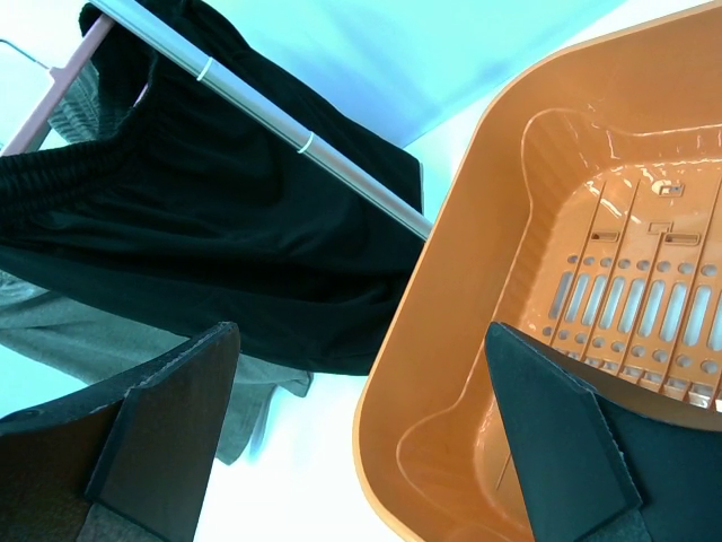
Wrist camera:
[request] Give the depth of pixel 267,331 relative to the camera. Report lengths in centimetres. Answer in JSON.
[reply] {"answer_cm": 40.5}
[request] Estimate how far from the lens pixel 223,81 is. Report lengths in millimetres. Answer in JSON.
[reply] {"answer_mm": 357}
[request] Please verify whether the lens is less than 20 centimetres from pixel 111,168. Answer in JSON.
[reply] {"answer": false}
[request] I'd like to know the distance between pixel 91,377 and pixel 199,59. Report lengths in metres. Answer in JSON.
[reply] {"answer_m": 0.412}
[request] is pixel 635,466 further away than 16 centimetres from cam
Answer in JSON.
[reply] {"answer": false}
